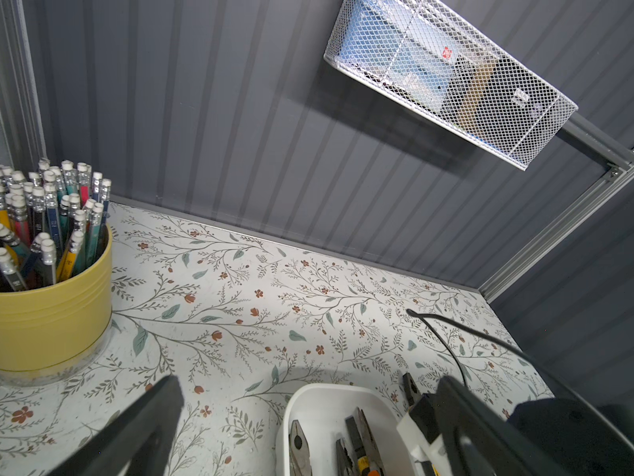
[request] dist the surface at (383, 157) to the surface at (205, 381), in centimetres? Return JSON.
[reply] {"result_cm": 50.1}
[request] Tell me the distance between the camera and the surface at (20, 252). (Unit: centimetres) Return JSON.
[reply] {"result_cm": 19.6}
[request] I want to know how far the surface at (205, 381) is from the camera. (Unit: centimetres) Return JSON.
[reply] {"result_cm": 34.6}
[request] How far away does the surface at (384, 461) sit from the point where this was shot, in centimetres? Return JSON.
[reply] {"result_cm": 33.6}
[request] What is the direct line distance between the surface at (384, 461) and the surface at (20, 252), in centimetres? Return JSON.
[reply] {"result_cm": 42.4}
